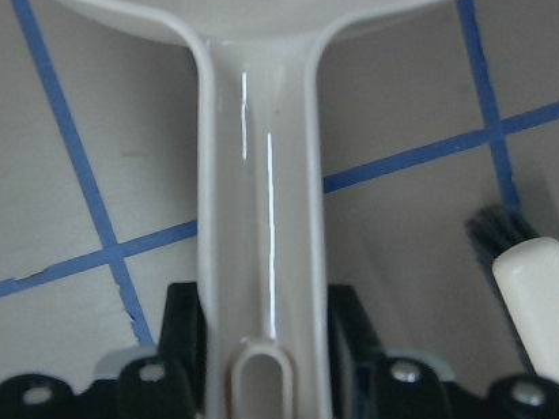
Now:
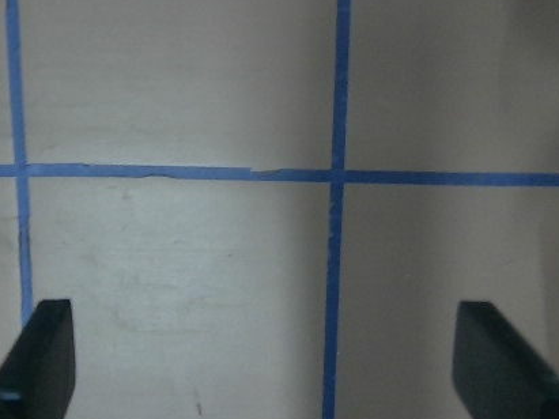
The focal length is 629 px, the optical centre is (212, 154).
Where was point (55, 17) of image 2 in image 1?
out of view
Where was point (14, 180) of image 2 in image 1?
out of view
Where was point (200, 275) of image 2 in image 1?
hidden
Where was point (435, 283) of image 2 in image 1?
hidden
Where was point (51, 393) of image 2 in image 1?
on the gripper
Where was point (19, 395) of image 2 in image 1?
on the gripper
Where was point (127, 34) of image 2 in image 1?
out of view
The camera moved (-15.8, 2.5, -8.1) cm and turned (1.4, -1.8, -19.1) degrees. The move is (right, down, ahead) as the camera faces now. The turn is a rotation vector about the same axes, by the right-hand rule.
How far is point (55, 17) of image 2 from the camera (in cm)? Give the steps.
In image 1: out of view, so can't triangulate
Depth ~ 45.3 cm
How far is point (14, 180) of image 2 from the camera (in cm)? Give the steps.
In image 1: out of view, so can't triangulate
Depth ~ 47.1 cm
